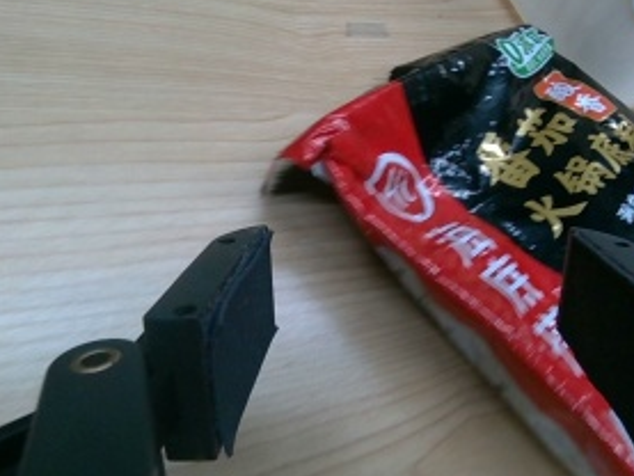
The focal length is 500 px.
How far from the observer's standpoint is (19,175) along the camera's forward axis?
157 millimetres

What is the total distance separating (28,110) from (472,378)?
0.539 ft

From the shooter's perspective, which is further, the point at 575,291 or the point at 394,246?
the point at 394,246

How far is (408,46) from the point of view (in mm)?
229

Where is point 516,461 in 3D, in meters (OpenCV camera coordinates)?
(0.058, 0.065, 0.137)

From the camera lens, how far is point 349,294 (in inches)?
6.15

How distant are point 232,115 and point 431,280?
0.096 metres

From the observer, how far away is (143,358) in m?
0.069

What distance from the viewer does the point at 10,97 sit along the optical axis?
0.560 ft

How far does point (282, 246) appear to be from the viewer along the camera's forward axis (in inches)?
6.33

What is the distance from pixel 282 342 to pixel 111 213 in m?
0.064

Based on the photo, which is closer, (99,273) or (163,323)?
(163,323)

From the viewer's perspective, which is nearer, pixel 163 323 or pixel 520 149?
pixel 163 323

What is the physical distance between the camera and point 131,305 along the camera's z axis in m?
0.142

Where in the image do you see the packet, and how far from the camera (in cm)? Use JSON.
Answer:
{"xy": [573, 193], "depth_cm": 16.5}

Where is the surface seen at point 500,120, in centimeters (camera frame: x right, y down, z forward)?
(7.1, -4.6, 18.5)

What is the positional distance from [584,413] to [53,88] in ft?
0.630

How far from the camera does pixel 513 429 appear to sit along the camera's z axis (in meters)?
0.143
